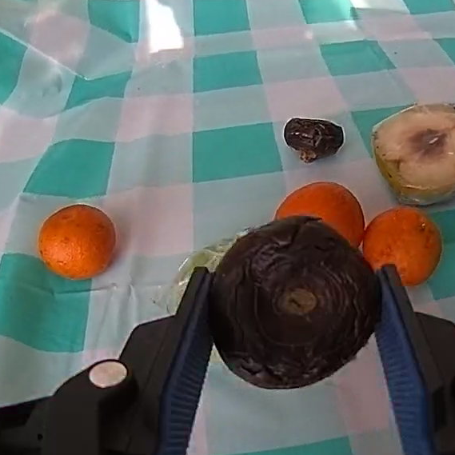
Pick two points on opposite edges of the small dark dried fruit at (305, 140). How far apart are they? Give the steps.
Actual size ~ 3.7 cm
Edges: (284, 140), (344, 140)
Size in pixels = 344 - 284 = 60 px
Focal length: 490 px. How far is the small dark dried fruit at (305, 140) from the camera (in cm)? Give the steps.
Depth = focal length * actual size / size in pixels = 490 * 3.7 / 60 = 30.2 cm
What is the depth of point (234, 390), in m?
0.193
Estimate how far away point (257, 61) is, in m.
0.426
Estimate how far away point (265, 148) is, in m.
0.327
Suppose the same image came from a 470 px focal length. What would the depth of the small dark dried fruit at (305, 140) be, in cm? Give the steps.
Depth = focal length * actual size / size in pixels = 470 * 3.7 / 60 = 29.0 cm
